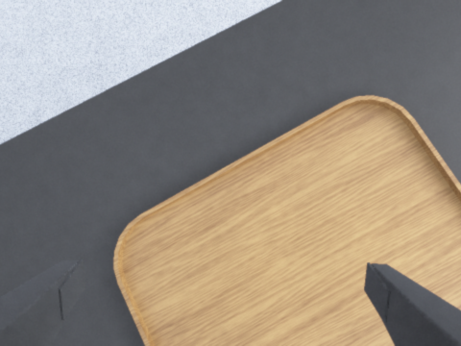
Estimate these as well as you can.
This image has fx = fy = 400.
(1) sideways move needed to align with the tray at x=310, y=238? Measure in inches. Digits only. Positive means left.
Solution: -3.0
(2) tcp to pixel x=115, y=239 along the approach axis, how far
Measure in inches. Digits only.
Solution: 8.6
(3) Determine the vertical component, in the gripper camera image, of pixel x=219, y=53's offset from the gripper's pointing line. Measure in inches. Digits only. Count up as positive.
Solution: 3.6
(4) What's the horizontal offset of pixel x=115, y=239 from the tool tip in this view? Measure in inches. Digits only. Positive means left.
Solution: 4.3
